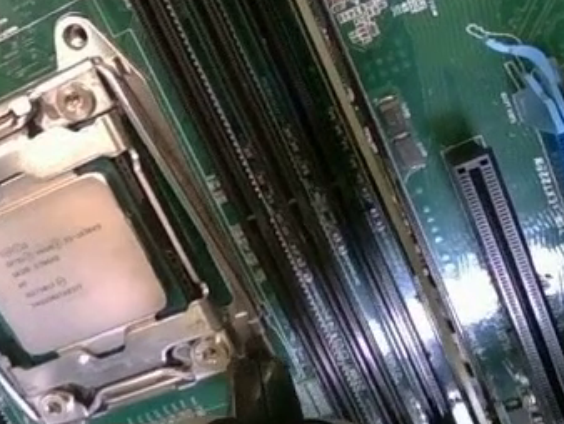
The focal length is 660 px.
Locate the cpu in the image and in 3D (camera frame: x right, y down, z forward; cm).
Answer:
[59, 264], at (-5.3, 1.3, 15.3)

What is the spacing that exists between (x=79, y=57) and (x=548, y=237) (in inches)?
4.50

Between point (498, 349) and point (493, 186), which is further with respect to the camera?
point (498, 349)

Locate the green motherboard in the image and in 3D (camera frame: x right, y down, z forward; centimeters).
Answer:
[426, 20], at (3.0, -4.0, 14.0)

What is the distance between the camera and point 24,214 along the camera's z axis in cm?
14.8

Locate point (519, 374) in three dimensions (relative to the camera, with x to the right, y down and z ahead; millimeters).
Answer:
(58, 40, 170)

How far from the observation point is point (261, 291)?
0.16 meters

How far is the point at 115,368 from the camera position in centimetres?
16.5

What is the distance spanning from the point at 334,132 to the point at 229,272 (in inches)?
1.66

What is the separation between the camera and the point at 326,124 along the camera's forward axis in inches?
5.65

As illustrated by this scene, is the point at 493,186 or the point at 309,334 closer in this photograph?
the point at 493,186

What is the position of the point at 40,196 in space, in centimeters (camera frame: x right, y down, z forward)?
(-5.6, -0.4, 14.7)

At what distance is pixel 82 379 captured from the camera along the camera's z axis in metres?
0.17

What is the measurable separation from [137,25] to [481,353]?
0.373ft

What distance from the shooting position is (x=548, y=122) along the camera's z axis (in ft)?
0.44

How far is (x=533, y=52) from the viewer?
0.414 feet

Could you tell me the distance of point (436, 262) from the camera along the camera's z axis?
0.525 feet

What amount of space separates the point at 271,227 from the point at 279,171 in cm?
1.4
